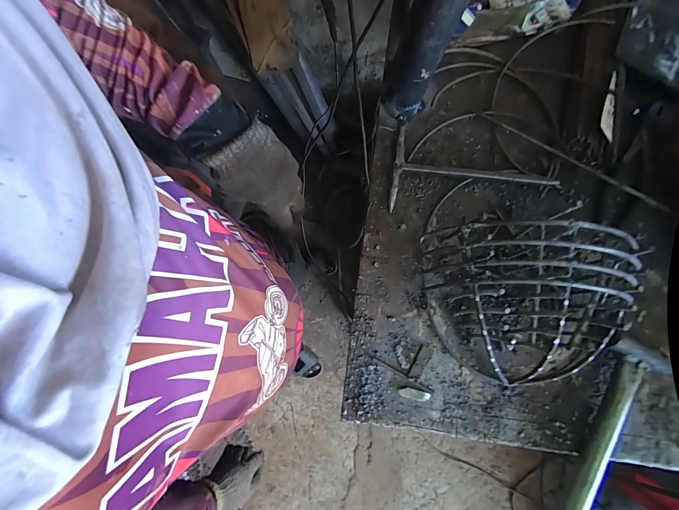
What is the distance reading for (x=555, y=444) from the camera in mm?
359

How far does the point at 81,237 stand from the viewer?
0.495 ft

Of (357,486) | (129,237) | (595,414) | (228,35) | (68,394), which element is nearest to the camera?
(68,394)

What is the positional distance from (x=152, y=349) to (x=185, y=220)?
96 millimetres

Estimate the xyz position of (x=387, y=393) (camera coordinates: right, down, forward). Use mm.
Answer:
(60, 174, 368)

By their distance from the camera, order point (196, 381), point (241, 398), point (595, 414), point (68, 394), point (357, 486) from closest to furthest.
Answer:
1. point (68, 394)
2. point (196, 381)
3. point (241, 398)
4. point (595, 414)
5. point (357, 486)

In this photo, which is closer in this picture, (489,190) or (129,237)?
(129,237)

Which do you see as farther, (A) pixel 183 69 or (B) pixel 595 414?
(B) pixel 595 414

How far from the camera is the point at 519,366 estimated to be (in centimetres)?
37.7

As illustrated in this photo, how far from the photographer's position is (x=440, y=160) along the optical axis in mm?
421

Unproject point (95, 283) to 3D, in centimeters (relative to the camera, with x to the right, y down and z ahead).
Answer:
(-12.1, 1.4, 14.6)

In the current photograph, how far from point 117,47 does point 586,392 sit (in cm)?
64.9

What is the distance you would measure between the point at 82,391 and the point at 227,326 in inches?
4.80

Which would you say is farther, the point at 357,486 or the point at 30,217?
the point at 357,486

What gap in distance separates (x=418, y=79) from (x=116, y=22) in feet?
1.021

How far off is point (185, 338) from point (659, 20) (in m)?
0.719

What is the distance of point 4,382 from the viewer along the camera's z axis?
116mm

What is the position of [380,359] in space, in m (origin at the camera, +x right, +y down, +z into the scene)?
(0.051, 0.132, 0.372)

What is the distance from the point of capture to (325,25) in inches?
36.06

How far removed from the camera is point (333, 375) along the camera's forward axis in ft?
4.072

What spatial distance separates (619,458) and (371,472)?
1.045 metres

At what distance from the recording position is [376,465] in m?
1.187

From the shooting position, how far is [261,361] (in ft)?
0.929
